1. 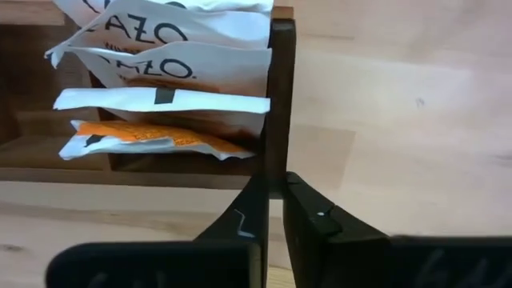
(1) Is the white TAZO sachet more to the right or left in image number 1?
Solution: left
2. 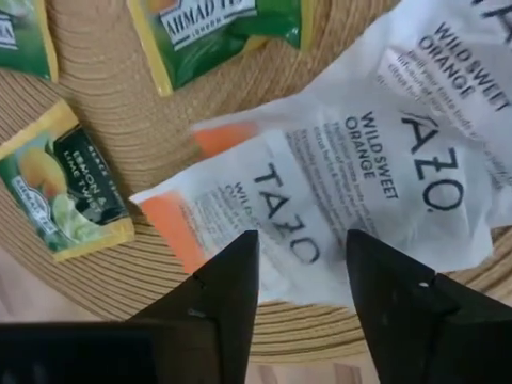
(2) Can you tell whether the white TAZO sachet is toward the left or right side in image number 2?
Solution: right
